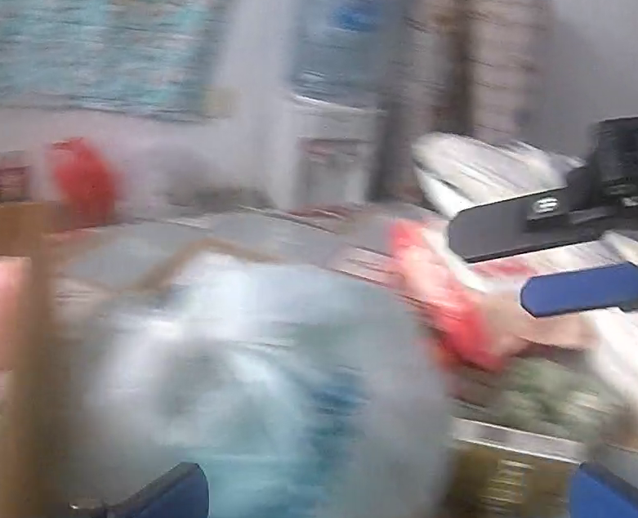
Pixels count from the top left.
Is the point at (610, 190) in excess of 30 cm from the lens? No
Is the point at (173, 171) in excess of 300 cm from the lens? No
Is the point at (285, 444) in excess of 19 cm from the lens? Yes
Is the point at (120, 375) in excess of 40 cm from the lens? No
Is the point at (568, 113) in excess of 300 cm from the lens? No
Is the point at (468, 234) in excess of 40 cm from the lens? No
